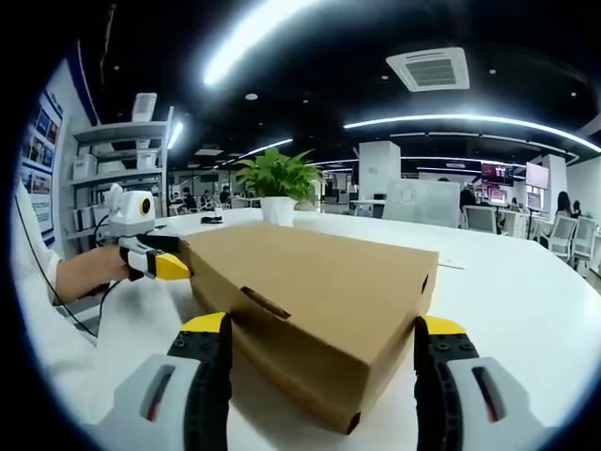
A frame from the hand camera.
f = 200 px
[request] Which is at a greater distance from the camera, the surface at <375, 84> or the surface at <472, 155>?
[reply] the surface at <472, 155>
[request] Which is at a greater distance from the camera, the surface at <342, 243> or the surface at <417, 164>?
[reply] the surface at <417, 164>
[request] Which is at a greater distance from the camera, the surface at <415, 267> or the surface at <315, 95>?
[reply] the surface at <315, 95>
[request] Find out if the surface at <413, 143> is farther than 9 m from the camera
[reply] no
